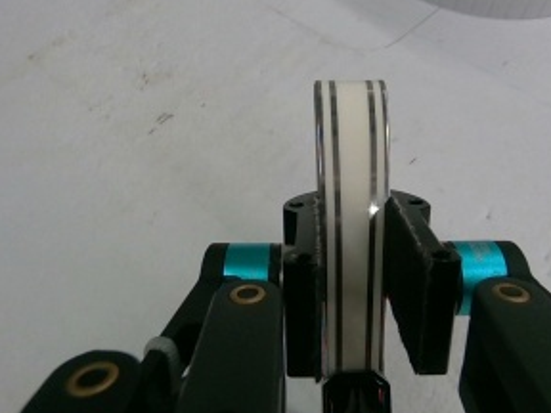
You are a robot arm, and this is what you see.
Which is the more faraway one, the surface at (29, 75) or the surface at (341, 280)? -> the surface at (29, 75)
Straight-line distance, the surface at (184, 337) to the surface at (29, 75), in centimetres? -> 23 cm
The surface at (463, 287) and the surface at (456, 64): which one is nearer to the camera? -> the surface at (463, 287)
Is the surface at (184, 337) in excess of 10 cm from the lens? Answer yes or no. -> no
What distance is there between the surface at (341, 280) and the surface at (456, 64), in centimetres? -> 18 cm
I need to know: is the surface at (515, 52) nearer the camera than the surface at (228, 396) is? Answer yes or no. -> no
